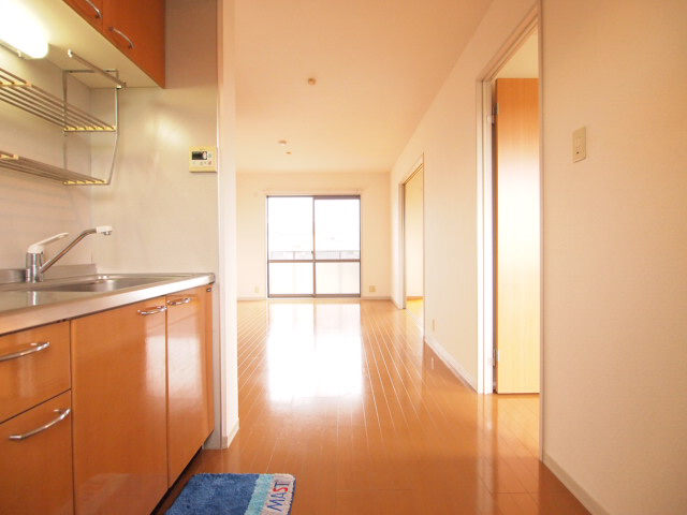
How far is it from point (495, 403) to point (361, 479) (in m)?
1.21

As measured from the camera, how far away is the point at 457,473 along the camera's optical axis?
150 cm

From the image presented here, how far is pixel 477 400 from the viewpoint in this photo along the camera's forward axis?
225 centimetres

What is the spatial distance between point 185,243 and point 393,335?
298 cm

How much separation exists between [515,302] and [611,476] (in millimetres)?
1299

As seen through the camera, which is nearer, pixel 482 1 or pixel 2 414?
pixel 2 414

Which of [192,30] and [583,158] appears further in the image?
[192,30]

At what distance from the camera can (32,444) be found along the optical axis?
0.66 m

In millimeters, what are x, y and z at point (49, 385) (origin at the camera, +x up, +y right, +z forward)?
(-284, -650, 713)

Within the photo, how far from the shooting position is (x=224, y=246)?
171cm

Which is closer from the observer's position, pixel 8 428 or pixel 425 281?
pixel 8 428

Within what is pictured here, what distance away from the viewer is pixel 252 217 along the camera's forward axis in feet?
22.4

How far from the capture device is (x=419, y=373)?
2756 mm

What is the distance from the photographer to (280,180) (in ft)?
22.4

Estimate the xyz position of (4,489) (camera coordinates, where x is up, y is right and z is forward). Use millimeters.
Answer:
(-439, -640, 608)

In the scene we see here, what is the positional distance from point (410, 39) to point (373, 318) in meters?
3.72

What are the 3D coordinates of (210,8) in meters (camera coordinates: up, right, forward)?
(1.31, -0.69, 1.68)

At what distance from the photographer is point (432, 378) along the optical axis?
2660 millimetres

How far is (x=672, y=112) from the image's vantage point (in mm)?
936

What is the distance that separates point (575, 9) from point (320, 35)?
170 centimetres

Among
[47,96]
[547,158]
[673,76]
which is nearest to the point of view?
[673,76]

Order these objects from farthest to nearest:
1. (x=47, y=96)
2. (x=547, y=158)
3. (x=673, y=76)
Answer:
(x=547, y=158)
(x=47, y=96)
(x=673, y=76)

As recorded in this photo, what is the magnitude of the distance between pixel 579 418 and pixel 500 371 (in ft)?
3.37
